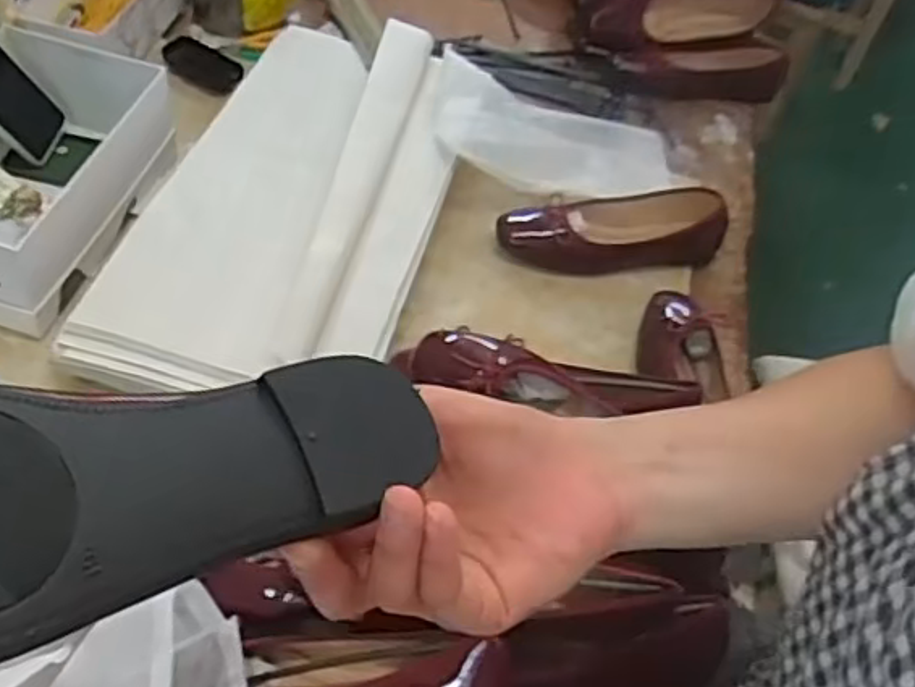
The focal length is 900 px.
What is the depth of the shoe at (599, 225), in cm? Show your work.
Opposite edges: (495, 238), (729, 223)
Physical size across the line of sight: about 25.5 cm
Size in pixels = sqrt((729 - 495)^2 + (238 - 223)^2) = 234 px
Distance = focal length * physical size / size in pixels = 900 * 25.5 / 234 = 98.1 cm
